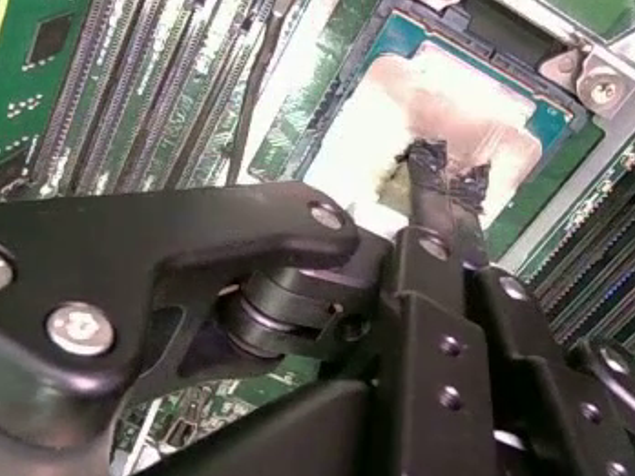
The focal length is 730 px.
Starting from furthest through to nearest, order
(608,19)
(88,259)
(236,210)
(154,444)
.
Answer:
(154,444), (608,19), (236,210), (88,259)

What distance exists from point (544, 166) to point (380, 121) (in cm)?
4.1

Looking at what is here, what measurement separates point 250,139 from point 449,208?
51mm

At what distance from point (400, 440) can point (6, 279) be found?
0.042 meters

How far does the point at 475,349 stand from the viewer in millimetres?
94

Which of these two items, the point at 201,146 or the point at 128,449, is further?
the point at 128,449

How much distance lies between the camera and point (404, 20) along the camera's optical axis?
5.77 inches

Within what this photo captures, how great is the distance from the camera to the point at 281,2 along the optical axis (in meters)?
0.151

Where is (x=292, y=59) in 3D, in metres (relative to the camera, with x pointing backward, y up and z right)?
(-0.157, 0.038, -0.005)

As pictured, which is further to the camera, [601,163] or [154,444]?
[154,444]

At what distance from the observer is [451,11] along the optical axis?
0.147 meters

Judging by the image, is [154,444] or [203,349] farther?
[154,444]

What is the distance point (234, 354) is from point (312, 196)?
2.8cm

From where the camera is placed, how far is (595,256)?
0.176 metres

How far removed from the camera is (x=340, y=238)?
0.364 feet

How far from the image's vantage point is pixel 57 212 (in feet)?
0.282

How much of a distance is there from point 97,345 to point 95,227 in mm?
20

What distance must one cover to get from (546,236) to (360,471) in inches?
4.56

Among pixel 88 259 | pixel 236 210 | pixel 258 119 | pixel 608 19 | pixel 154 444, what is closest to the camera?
pixel 88 259

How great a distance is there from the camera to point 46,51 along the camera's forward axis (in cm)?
14.6

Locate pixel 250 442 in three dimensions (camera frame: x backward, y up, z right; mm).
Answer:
(-72, -20, -7)

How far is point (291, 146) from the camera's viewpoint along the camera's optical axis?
16.7cm

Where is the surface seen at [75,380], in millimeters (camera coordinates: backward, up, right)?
(-67, -13, -22)
